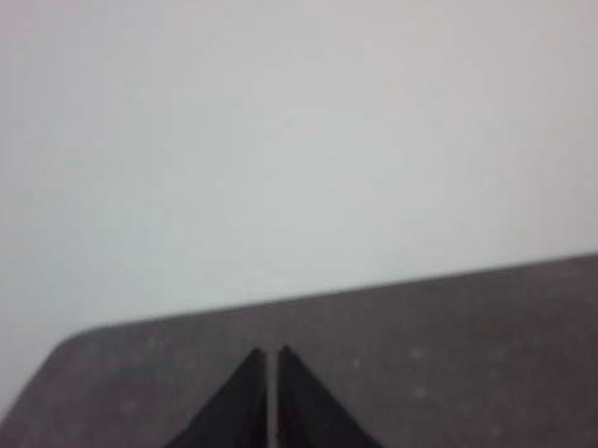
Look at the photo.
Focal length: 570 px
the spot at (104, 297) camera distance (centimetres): 75.1
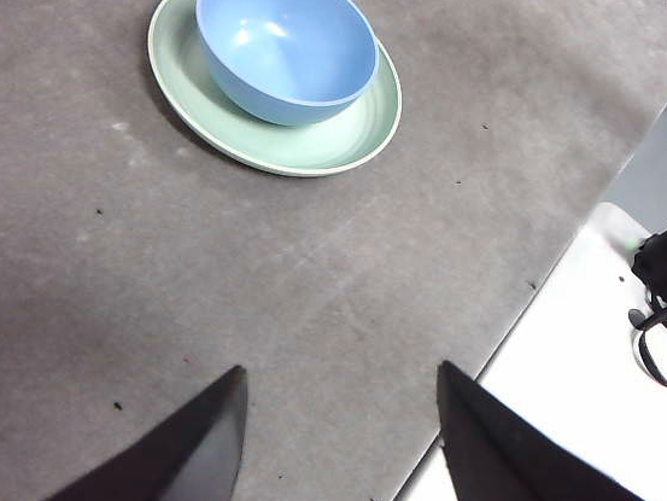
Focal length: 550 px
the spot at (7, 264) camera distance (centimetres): 31.5
